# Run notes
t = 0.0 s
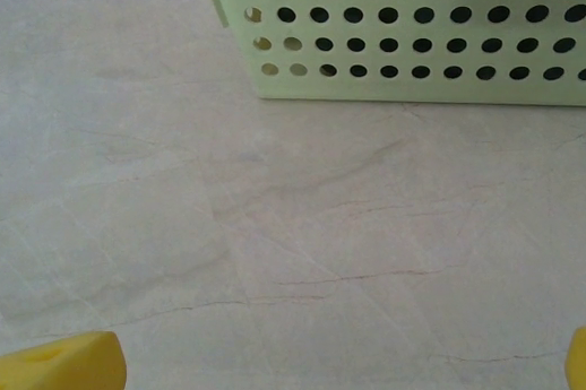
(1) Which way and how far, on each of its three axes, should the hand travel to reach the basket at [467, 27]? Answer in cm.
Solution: right 5, up 5, forward 12
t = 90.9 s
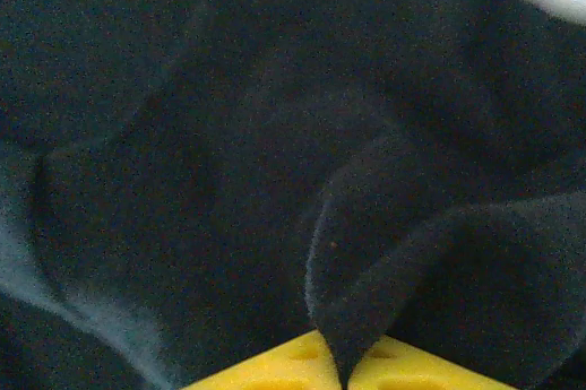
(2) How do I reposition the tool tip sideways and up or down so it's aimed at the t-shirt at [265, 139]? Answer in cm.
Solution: left 3, up 1
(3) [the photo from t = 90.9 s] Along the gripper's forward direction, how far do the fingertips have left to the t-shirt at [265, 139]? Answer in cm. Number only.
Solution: 9
